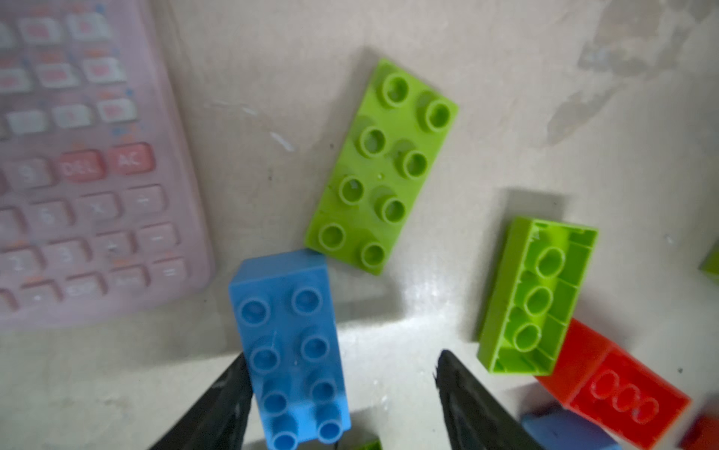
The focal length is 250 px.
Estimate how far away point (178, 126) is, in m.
0.078
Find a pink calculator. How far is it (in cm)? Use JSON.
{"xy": [106, 250], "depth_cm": 7.7}
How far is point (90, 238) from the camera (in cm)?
7.7
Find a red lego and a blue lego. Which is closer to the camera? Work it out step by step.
Red lego: pixel (603, 385), depth ≈ 11.0 cm
Blue lego: pixel (281, 299), depth ≈ 8.1 cm
Compare the depths: 8.1 < 11.0
Closer: blue lego
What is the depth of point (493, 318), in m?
0.108
